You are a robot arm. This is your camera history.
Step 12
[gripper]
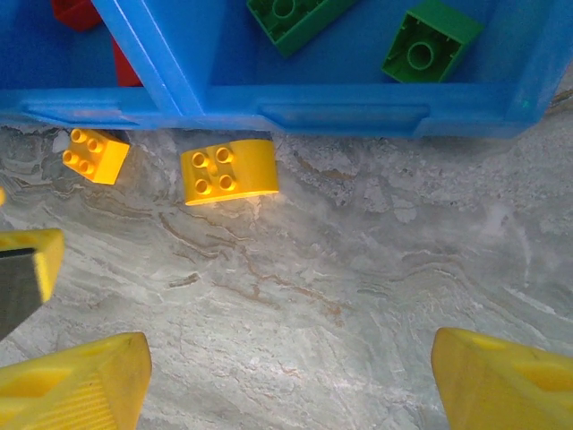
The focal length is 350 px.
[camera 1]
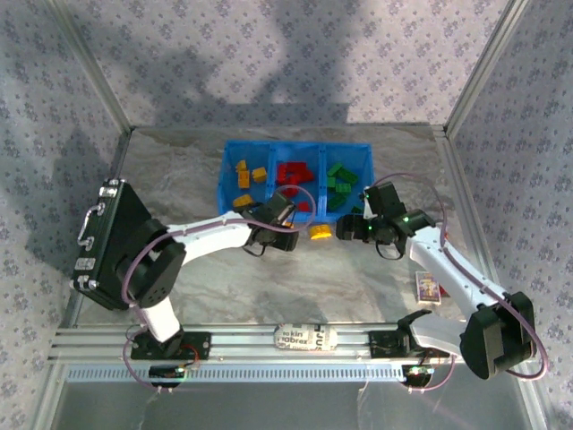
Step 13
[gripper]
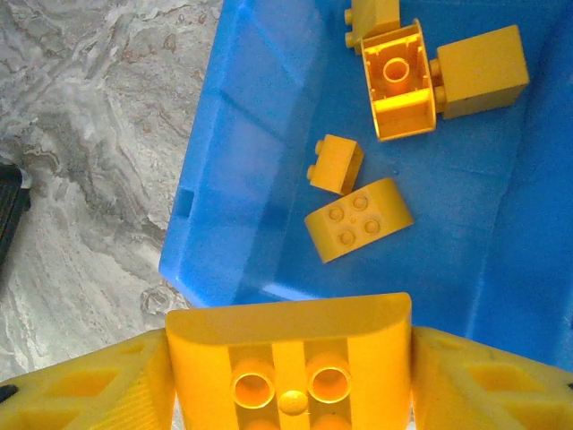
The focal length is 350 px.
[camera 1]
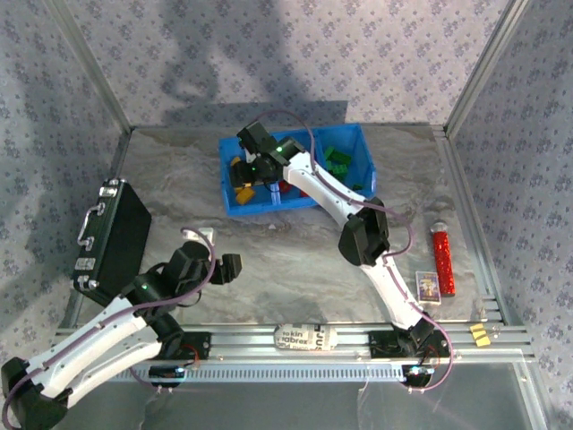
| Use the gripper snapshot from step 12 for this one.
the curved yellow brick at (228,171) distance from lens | 20.5 cm |
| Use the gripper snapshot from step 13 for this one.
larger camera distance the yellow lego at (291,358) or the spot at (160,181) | the spot at (160,181) |
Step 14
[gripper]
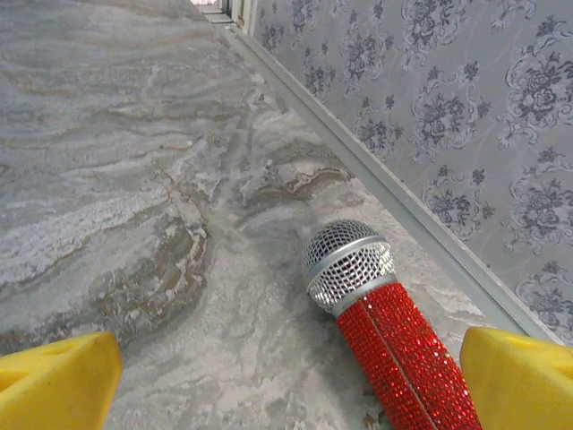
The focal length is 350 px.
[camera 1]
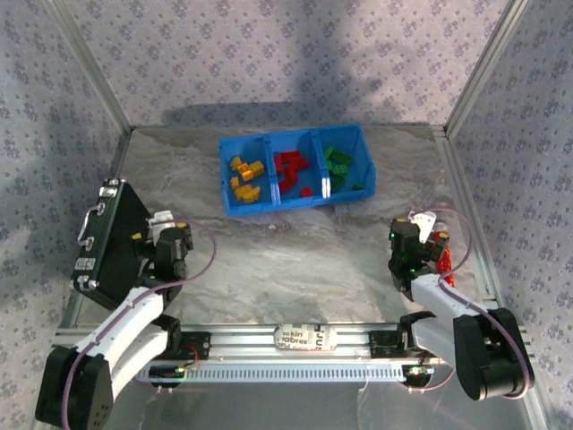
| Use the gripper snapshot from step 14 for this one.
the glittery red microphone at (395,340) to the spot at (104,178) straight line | 20.4 cm |
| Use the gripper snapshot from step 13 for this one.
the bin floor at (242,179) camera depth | 18.4 cm |
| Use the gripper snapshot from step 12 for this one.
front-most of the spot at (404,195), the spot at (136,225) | the spot at (404,195) |
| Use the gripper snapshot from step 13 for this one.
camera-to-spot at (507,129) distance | 20.3 cm |
